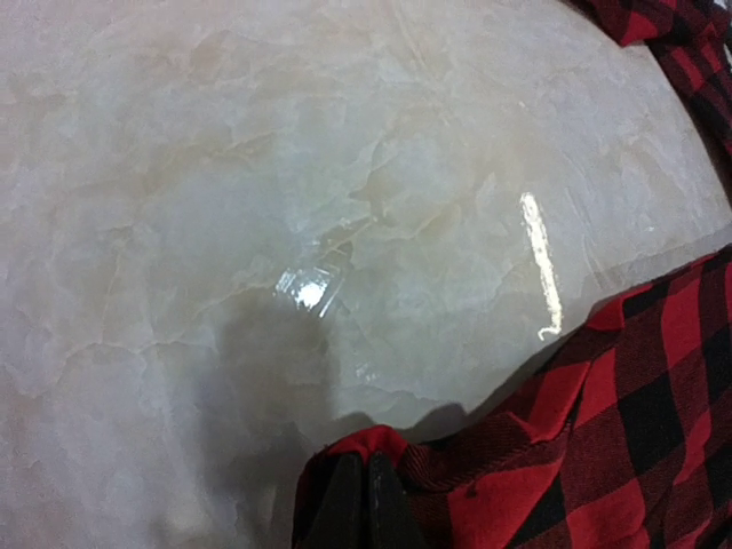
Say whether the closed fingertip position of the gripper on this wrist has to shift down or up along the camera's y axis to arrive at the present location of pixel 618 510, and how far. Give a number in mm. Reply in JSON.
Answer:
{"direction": "down", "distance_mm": 56}

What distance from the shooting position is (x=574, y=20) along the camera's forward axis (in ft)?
0.605

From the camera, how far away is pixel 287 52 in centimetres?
14.6

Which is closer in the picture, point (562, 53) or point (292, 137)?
point (292, 137)

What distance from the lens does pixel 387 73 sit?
0.152 meters

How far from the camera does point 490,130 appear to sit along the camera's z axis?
0.156m

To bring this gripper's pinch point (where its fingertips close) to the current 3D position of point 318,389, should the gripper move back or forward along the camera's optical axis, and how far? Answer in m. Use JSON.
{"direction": "forward", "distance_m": 0.036}

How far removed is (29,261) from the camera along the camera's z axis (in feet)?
0.377

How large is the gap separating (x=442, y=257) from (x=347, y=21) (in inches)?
4.56

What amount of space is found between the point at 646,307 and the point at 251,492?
0.606 feet

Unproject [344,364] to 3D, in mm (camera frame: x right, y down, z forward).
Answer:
(-6, 33, 131)

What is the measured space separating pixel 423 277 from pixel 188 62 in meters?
0.133

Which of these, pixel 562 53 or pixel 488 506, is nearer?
pixel 488 506

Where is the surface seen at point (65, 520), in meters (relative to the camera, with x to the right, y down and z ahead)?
(-0.119, 0.101, 0.101)

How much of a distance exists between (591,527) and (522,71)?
217 millimetres

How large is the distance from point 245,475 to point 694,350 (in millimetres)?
224

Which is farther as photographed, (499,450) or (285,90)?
(285,90)

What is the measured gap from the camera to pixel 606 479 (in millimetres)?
131

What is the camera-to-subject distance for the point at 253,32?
0.145m

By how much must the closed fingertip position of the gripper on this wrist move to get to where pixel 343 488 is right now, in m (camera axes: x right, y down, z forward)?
(-0.004, -0.008, -0.022)

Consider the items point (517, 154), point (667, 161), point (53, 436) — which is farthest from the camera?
point (667, 161)

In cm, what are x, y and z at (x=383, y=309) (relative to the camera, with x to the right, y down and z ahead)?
(0.7, 1.4, 13.6)

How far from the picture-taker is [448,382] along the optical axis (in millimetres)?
136

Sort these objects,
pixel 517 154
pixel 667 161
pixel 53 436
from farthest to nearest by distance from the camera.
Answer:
pixel 667 161 → pixel 517 154 → pixel 53 436

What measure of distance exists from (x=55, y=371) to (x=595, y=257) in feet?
0.755

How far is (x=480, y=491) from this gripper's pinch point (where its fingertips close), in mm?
47

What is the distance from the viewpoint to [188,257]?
0.418ft
